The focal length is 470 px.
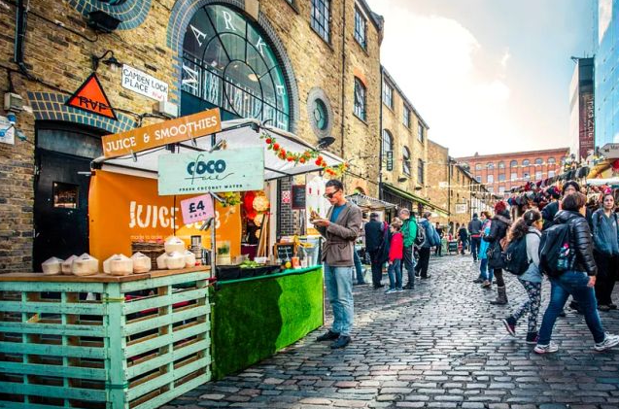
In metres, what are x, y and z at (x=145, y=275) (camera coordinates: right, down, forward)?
(-1.22, 0.53, 3.50)

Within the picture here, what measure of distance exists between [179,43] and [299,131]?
5244 mm

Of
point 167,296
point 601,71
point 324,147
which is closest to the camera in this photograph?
point 167,296

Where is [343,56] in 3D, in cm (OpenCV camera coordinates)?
(122, -527, 1667)

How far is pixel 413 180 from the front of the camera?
27.8m

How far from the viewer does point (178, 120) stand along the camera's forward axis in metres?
4.54

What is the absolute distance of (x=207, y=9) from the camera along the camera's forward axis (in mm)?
10059

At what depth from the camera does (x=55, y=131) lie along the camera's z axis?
22.0ft

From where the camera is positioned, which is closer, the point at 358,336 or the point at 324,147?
the point at 358,336

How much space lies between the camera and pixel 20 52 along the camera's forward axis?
238 inches

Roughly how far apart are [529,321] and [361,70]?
48.4ft

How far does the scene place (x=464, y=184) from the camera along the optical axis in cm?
4621

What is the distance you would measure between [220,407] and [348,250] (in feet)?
7.96

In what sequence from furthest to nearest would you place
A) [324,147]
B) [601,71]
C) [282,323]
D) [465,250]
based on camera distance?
[465,250] > [601,71] > [324,147] > [282,323]

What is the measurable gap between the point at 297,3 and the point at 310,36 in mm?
1050

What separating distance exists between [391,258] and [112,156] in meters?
6.51

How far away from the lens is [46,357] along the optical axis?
3.69 meters

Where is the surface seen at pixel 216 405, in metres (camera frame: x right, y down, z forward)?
(-0.71, 1.54, 3.59)

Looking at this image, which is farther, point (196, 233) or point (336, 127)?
point (336, 127)

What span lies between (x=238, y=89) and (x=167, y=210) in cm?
513

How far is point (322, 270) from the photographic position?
6.66 metres

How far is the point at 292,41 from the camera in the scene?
43.5ft

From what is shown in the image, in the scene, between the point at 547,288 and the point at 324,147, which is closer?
the point at 547,288
